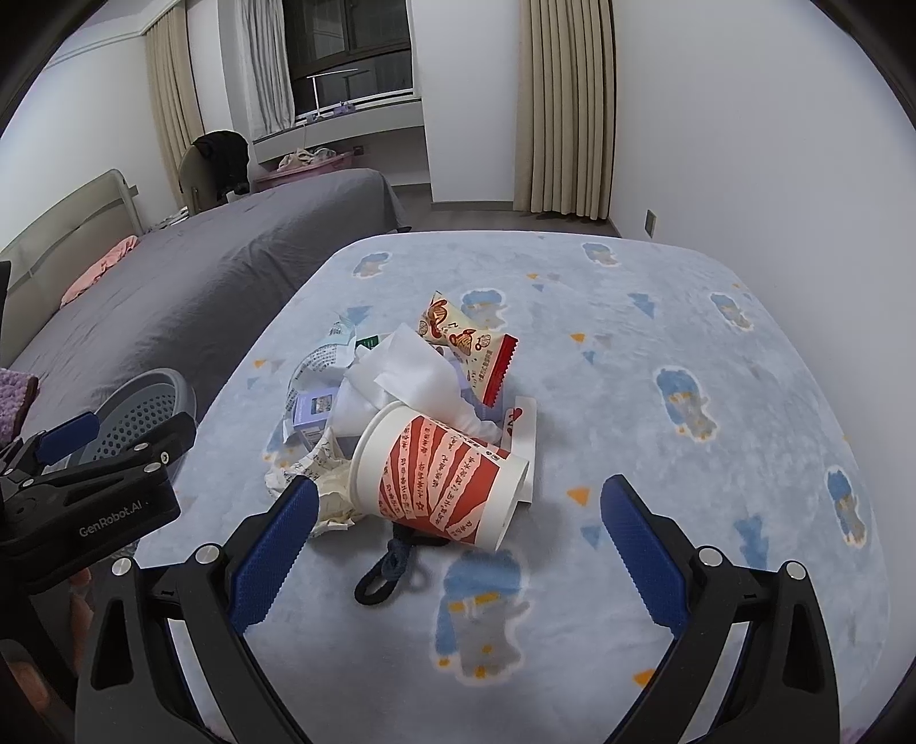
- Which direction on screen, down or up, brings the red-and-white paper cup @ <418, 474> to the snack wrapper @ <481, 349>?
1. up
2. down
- 1
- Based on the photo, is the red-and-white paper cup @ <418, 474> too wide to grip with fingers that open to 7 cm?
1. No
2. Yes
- 1
